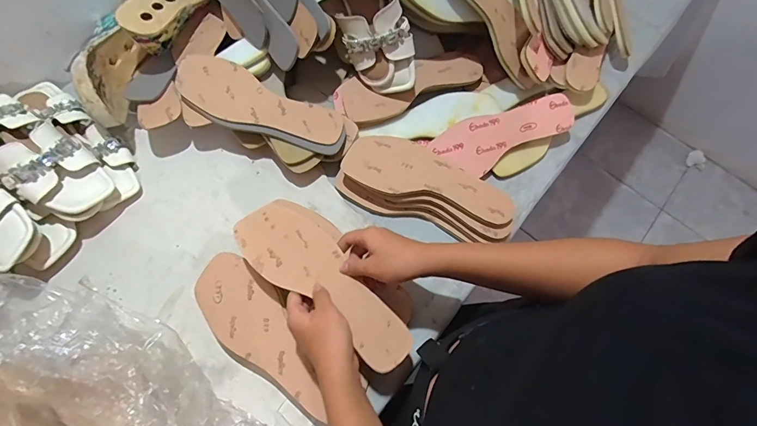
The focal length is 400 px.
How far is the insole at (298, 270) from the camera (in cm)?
47.4
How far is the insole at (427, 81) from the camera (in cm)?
61.8
